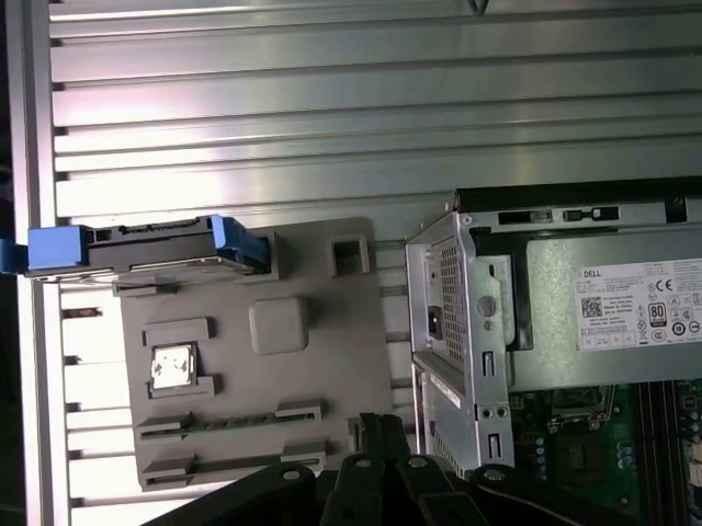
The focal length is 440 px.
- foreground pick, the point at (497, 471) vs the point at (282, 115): point at (497, 471)
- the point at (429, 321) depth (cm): 35
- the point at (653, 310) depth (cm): 22
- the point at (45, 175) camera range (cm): 37
